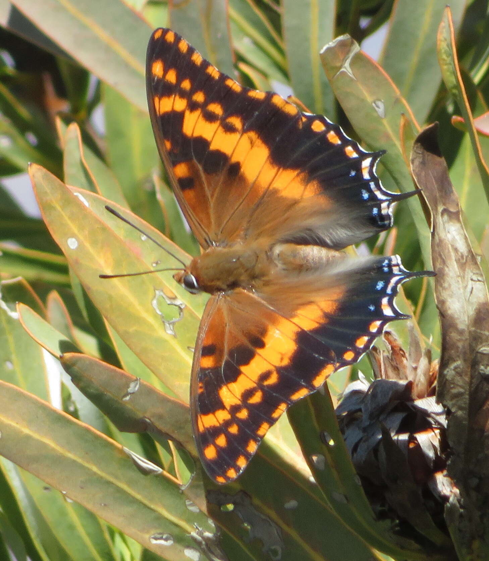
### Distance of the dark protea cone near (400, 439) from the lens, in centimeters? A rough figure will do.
15

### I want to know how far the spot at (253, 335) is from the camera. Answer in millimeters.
175

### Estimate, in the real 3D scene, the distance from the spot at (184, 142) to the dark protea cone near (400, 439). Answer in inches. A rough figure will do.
3

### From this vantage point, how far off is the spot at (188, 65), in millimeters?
181

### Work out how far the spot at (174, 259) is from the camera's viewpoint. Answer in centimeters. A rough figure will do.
17

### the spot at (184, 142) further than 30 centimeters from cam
No

